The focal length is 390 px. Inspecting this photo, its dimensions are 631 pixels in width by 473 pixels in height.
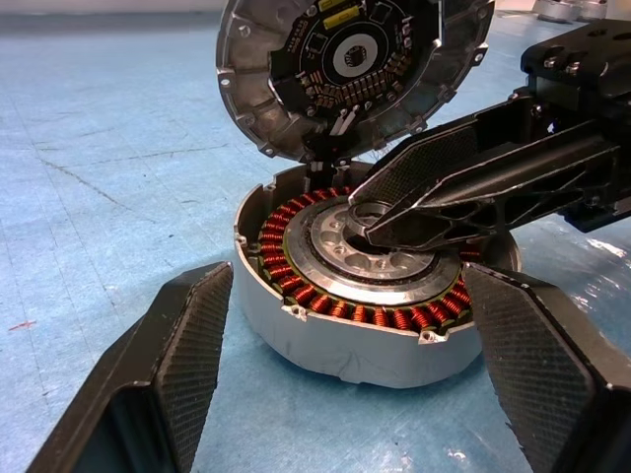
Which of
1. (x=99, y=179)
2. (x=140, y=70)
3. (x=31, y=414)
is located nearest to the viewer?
(x=31, y=414)

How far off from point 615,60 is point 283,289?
11.8cm

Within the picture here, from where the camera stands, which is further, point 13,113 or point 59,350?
point 13,113

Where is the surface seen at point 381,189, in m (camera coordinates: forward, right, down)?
(0.150, 0.025, -0.019)

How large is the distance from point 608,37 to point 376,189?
0.085 m

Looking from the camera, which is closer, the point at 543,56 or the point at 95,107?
the point at 543,56

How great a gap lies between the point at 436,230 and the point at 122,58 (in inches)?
16.41

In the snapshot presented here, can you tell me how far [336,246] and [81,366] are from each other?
98 millimetres

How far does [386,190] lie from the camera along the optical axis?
0.493 feet

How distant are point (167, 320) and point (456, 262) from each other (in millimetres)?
98

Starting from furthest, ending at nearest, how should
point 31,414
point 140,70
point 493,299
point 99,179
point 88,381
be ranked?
point 140,70 > point 99,179 > point 31,414 > point 493,299 > point 88,381

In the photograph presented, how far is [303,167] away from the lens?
169 millimetres

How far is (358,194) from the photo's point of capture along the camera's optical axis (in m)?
0.150

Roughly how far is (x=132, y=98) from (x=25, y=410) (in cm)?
27.9

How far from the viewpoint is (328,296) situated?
124 millimetres

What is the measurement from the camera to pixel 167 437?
0.064 metres

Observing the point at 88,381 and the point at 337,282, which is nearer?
the point at 88,381

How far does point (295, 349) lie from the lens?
12.4 centimetres

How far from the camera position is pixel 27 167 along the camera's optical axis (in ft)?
0.753

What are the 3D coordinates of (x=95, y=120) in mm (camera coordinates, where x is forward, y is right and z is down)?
(288, -165, -89)

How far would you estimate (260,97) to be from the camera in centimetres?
12.9

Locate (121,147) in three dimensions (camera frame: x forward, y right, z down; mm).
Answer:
(258, -130, -62)

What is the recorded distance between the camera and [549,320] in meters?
0.070
